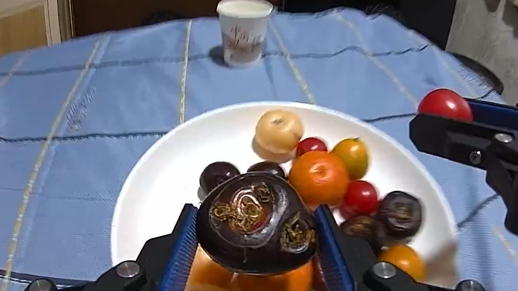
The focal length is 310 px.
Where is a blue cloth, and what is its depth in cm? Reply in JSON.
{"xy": [24, 173], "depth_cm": 24.7}
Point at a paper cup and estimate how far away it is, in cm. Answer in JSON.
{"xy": [244, 17], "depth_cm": 36.1}
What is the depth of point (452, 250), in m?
0.182
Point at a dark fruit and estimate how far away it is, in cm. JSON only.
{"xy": [255, 225], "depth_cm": 10.4}
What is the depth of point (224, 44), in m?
0.406
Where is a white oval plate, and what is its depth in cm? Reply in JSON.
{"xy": [164, 180], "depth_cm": 23.2}
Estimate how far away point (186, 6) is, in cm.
112.0
